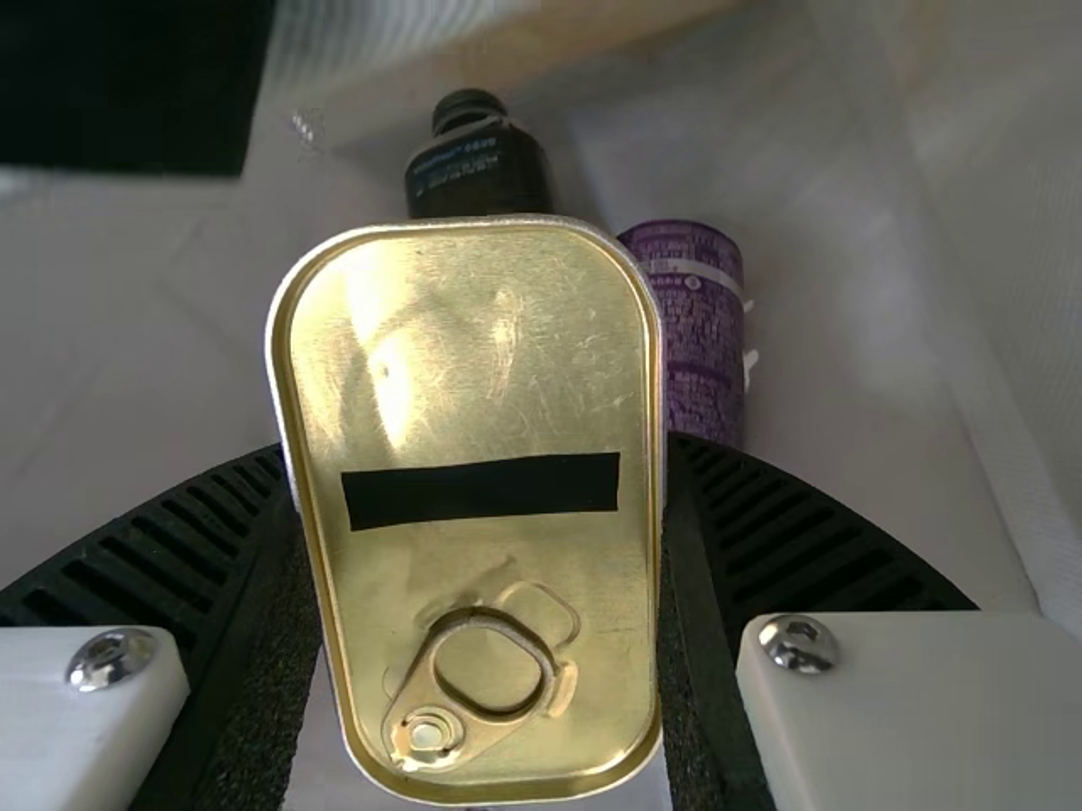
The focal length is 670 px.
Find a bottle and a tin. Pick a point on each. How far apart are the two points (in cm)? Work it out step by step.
Bottle: pixel (475, 174), depth ≈ 28.0 cm
Tin: pixel (472, 370), depth ≈ 9.5 cm
Difference in the image plane ≈ 9.4 cm
Depth difference = 28.0 - 9.5 = 18.5 cm
Distance = √(difference in the image plane² + depth difference²) = √(9.4² + 18.5²) = 20.8 cm
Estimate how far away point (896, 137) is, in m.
0.301
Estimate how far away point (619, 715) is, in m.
0.109
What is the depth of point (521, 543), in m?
0.101
